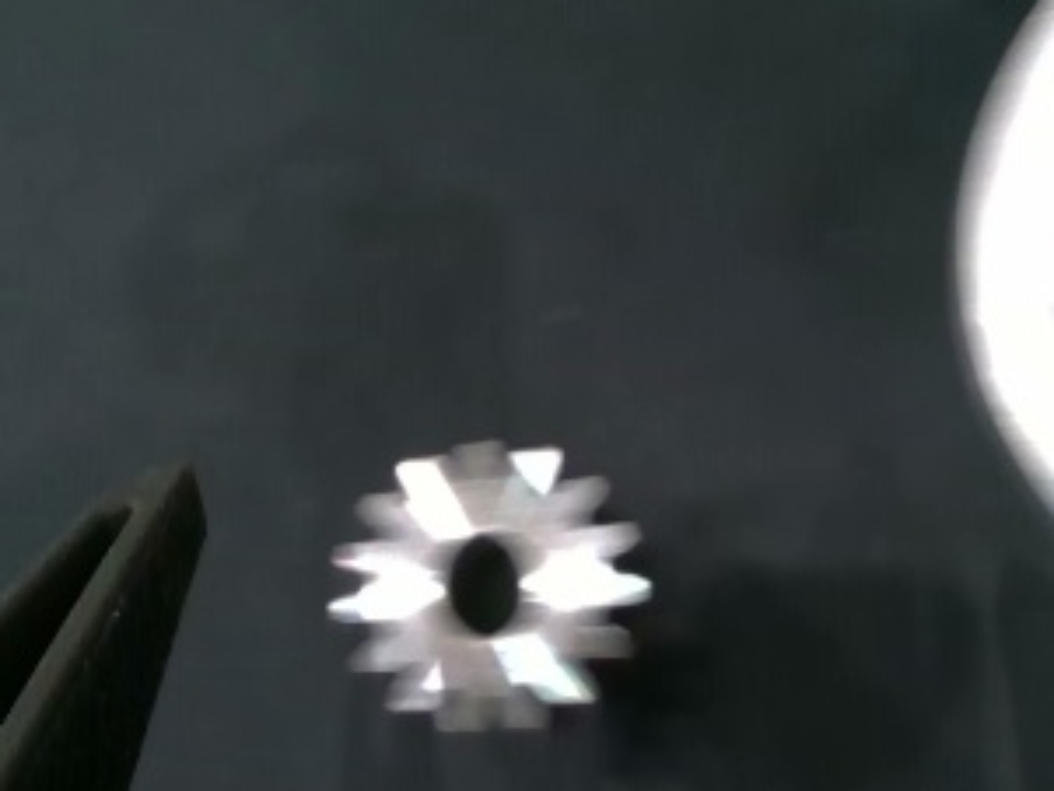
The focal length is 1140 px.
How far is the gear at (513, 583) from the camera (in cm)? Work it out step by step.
Real size ≈ 4.2 cm
Endpoints: (354, 592), (641, 577)
Size in pixels = √((641 − 354)² + (592 − 577)²) = 287 px
Depth = focal length × real size / size in pixels = 1140 × 4.2 / 287 = 16.7 cm
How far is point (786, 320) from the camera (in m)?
0.186
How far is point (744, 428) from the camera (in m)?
0.186
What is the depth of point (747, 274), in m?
0.188
